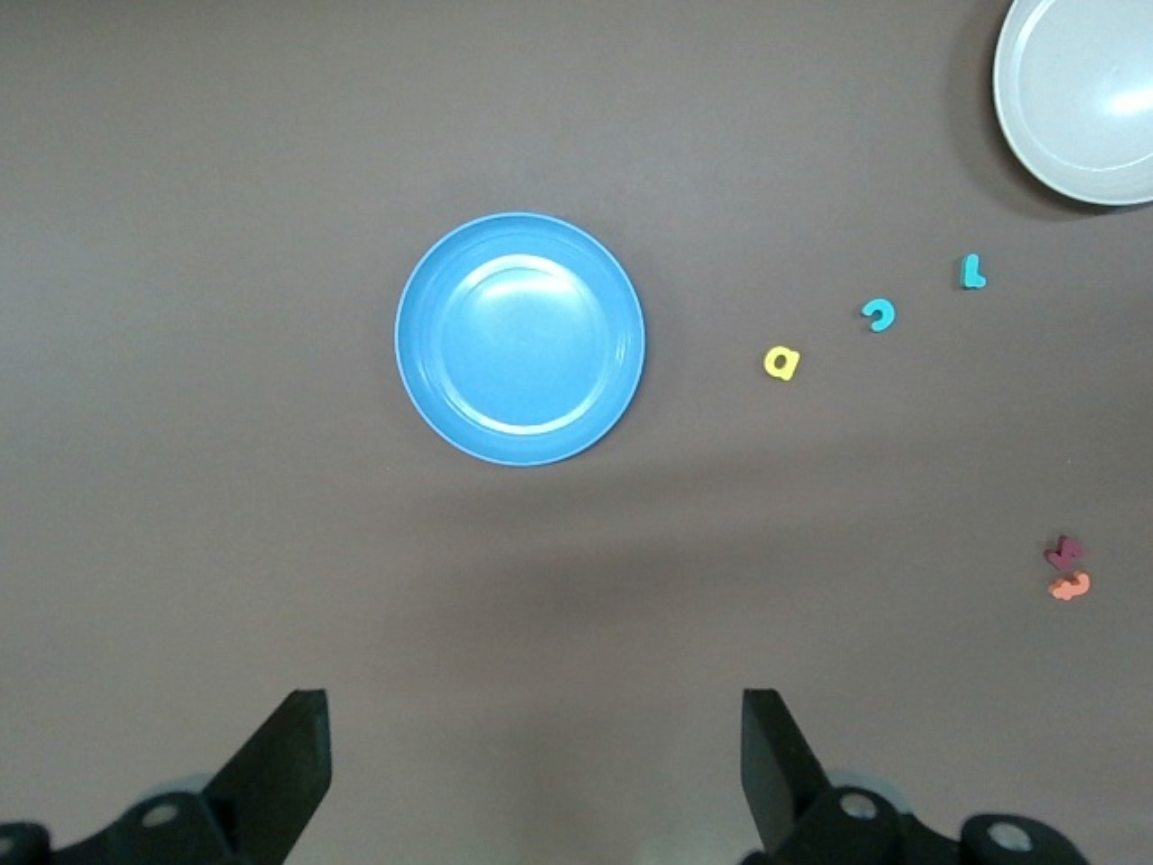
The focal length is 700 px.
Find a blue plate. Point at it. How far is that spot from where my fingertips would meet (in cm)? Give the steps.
Where the fingertips would meet: pixel (538, 704), depth ~ 16.4 cm
Blue plate: pixel (519, 339), depth ~ 56.5 cm
Forward = object depth - fingertip depth = 56.5 - 16.4 = 40.1 cm
Right of the fingertips ~ -4.0 cm
Down from the fingertips ~ -14.3 cm
Total distance = sqrt(forward**2 + right**2 + down**2) = sqrt(40.1**2 + (-4.0)**2 + (-14.3)**2) = 42.8 cm
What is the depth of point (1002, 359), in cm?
56.0
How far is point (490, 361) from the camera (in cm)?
56.8
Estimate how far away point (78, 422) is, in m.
0.60
